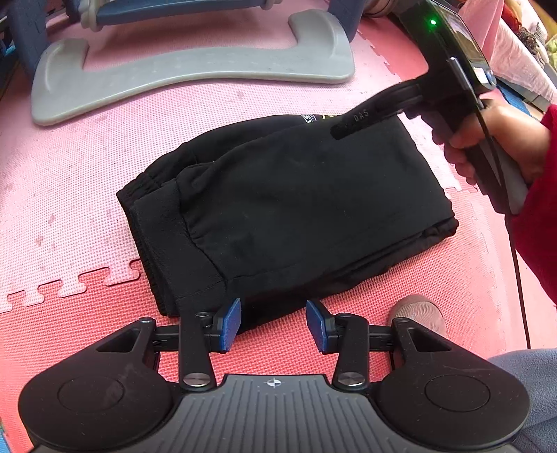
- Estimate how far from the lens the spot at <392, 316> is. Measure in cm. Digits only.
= 32.3
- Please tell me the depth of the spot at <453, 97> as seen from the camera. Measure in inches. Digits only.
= 4.7
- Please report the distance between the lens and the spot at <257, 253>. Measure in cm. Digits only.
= 24.8
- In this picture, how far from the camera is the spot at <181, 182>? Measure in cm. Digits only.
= 22.9
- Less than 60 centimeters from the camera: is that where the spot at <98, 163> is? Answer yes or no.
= Yes
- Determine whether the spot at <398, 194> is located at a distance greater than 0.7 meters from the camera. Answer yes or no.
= No
